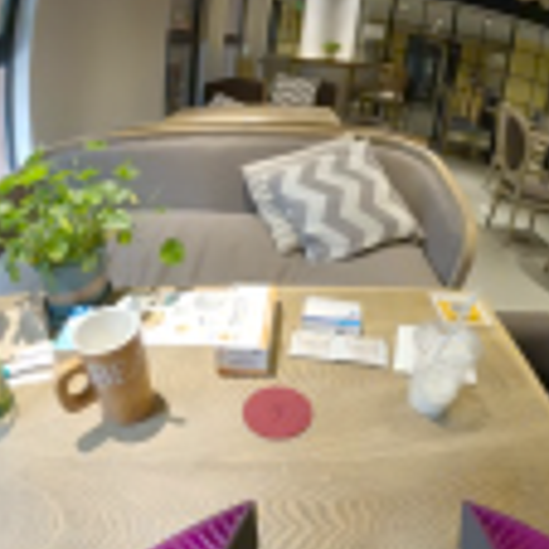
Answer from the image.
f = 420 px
The front-to-back separation from the tan mug at [114, 366] back to the red round coaster at [279, 415] is 2.7 inches.
The depth of the leafy potted plant at [60, 225] is 23.7 inches.
The estimated depth of the wooden table at [327, 522] from the camera is 15.3 inches.
In this image, the depth of the white box at [250, 332] is roughly 23.3 inches.
Straight-line distance, the wooden table at [327, 522] to the tan mug at [114, 366]: 11.5 inches.
The point at [522, 65] has a depth from the camera of 201.1 inches.
Between the point at [517, 201] and the point at [167, 104], the nearer to the camera turns out to be the point at [517, 201].
The red round coaster at [279, 415] and the leafy potted plant at [60, 225] are 17.4 inches apart.
